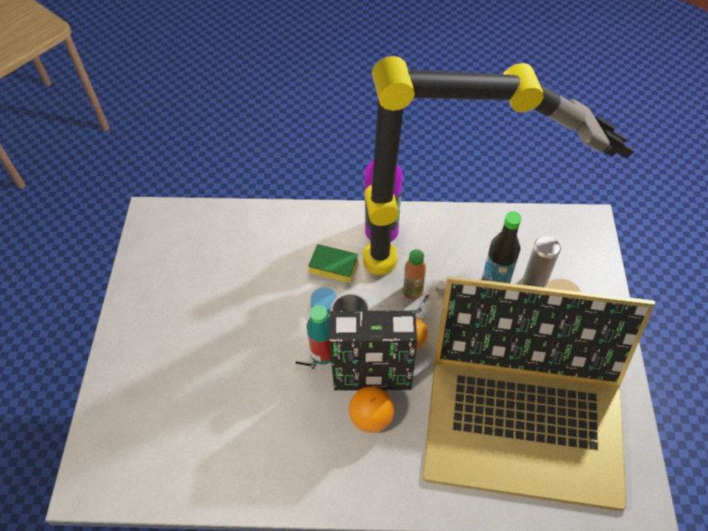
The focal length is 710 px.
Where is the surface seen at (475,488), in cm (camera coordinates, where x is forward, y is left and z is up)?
(124.4, -21.4, -39.3)

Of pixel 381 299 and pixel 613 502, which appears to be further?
pixel 381 299

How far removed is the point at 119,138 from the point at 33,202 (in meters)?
0.40

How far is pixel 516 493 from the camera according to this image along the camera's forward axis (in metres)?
1.24

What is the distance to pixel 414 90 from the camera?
110.9 centimetres

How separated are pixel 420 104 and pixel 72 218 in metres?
1.36

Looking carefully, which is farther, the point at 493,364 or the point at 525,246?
the point at 525,246

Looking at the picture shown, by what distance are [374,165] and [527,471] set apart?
1.997 ft

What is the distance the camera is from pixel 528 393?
4.385 feet

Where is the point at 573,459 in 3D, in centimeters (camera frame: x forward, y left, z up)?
(126.6, -39.4, -34.9)

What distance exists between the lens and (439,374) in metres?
1.36

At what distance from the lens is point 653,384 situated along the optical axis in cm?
210.6

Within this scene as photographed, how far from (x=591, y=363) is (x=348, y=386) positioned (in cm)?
45.5

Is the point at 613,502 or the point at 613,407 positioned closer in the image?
the point at 613,502

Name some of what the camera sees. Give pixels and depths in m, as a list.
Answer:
- bottle (503, 251): 1.348 m
- box (372, 348): 1.214 m
- laptop (532, 392): 1.339 m

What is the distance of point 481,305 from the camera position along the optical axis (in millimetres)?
1265

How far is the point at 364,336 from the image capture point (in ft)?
3.92

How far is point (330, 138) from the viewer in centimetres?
268.2
